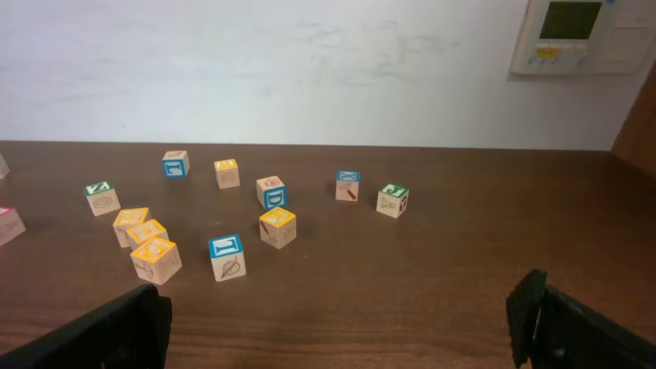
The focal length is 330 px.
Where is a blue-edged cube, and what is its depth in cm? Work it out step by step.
Pixel: (176, 158)
Endpoints: (175, 151), (175, 177)
Span in pixels = 177 − 151 = 26 px
Real span ≈ 4.1 cm
Depth = focal length × real span / span in pixels = 330 × 4.1 / 26 = 52.0 cm
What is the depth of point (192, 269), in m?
0.337
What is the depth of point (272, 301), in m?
0.304
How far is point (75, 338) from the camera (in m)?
0.062
